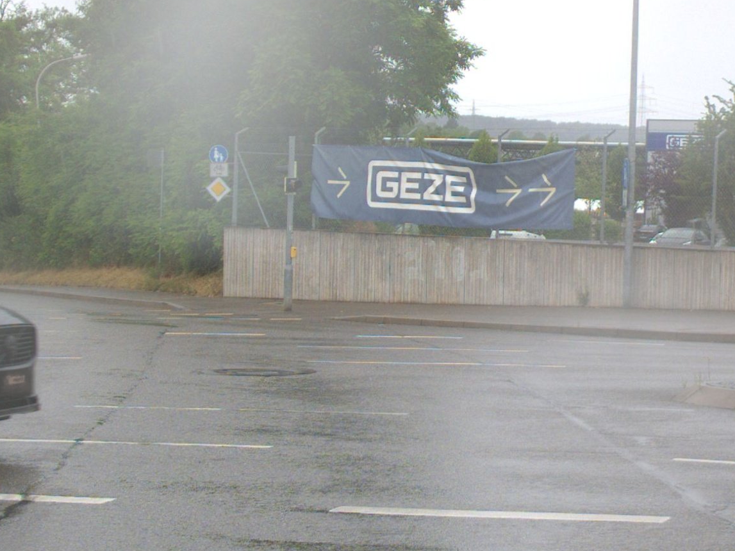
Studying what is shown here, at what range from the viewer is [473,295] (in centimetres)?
4254

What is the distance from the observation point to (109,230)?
6886 cm

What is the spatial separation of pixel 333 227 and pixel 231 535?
34.4 metres

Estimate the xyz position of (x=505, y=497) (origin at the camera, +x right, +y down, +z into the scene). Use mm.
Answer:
(779, 1246, 12409)

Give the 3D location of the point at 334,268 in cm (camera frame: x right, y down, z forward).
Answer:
(-67, -15, 4522)

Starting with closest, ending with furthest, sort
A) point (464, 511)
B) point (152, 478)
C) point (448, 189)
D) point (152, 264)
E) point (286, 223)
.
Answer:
point (464, 511) < point (152, 478) < point (448, 189) < point (286, 223) < point (152, 264)

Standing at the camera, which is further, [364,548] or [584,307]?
[584,307]

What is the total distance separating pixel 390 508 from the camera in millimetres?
12192

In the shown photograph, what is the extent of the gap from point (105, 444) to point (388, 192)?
28711 mm

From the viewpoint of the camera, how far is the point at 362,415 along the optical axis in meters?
18.3

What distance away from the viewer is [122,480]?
13.5m

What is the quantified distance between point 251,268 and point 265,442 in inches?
1229

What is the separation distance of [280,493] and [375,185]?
3190 centimetres

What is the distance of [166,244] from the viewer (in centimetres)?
6065

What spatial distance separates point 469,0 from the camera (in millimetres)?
51501

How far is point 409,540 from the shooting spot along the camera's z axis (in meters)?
10.8

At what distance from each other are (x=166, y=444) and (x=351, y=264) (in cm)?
2919

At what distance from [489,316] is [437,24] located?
12.6 m

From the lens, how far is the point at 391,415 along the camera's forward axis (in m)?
18.5

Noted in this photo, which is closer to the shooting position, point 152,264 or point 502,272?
point 502,272

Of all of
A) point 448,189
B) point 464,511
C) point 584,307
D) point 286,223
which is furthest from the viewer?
point 286,223

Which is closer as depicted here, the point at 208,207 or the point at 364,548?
the point at 364,548

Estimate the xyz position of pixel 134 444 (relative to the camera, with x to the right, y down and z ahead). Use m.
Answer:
(-1.65, 1.19, 15.67)
